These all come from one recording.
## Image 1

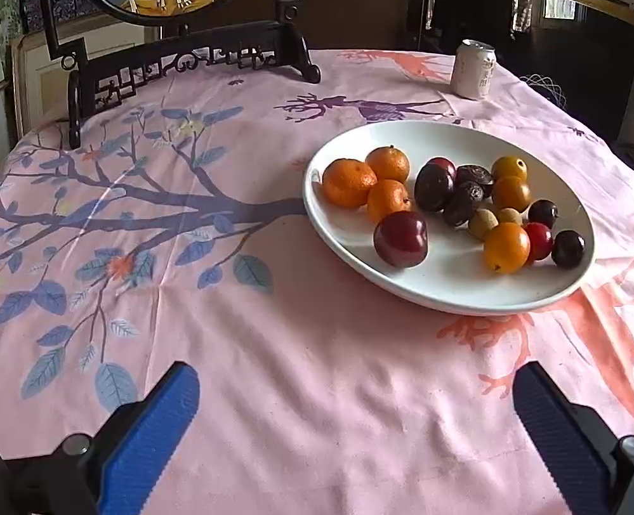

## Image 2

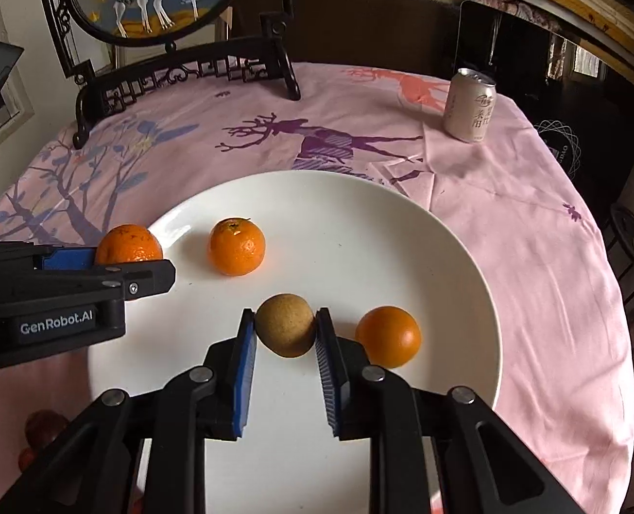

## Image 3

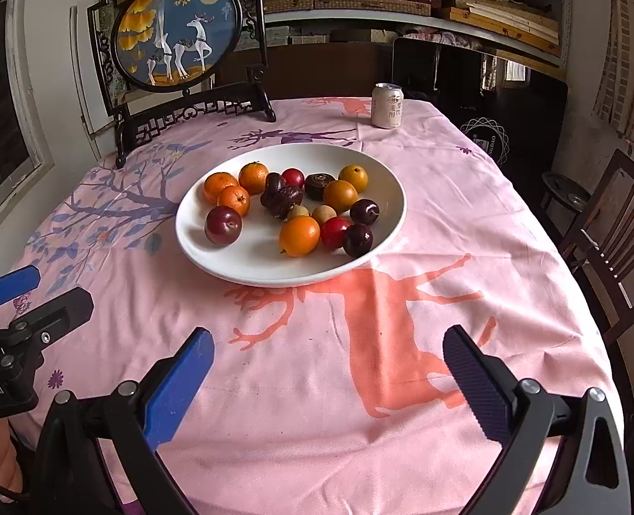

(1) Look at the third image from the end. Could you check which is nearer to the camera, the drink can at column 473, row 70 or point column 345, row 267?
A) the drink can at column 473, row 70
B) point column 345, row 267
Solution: B
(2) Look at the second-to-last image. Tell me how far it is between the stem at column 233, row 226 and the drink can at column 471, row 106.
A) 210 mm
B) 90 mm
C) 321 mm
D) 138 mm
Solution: C
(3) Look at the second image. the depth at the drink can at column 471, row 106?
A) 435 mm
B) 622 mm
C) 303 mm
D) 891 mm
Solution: C
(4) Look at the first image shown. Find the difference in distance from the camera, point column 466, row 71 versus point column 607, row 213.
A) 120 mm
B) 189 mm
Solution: B
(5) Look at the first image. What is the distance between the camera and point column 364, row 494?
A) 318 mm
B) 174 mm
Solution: B
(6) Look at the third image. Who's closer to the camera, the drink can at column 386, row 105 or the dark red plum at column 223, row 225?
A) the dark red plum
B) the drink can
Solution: A
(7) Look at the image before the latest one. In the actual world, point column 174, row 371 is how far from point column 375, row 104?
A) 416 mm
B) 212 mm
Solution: A
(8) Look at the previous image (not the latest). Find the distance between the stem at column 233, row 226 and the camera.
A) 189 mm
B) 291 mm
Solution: A
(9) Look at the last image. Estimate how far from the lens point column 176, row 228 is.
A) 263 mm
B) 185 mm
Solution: A
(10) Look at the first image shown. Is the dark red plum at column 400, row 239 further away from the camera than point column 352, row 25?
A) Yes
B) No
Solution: B
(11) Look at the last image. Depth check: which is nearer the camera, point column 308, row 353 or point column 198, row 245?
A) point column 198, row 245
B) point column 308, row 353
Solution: B
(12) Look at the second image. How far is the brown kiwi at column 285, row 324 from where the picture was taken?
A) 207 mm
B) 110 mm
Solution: B
